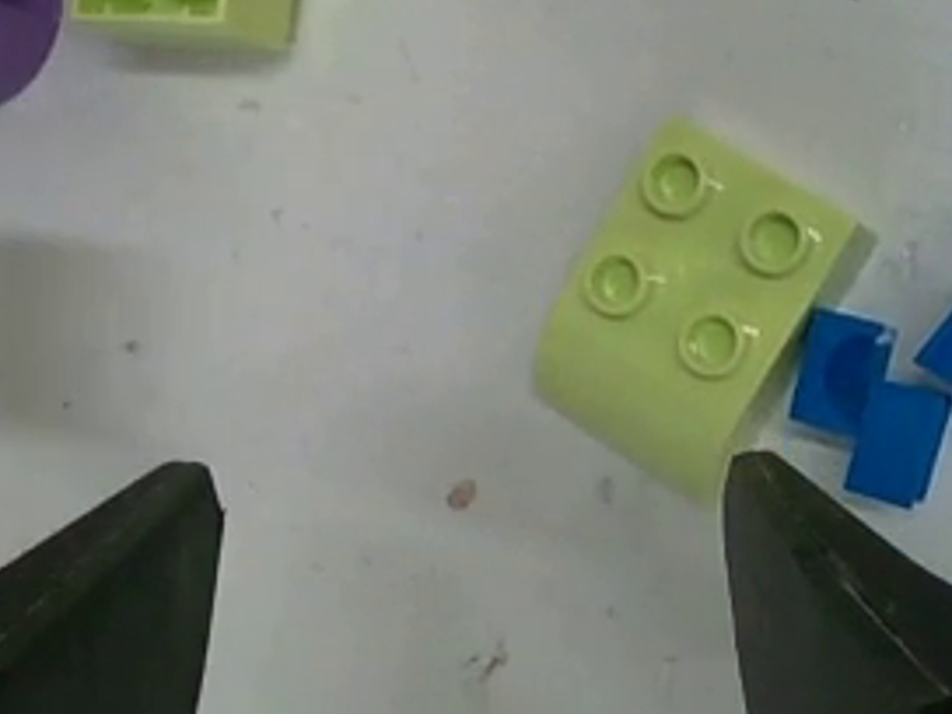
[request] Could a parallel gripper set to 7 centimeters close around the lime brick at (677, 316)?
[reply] yes
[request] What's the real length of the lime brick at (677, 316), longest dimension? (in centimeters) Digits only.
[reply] 4.5
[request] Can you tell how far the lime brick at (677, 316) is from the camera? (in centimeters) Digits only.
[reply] 19.2
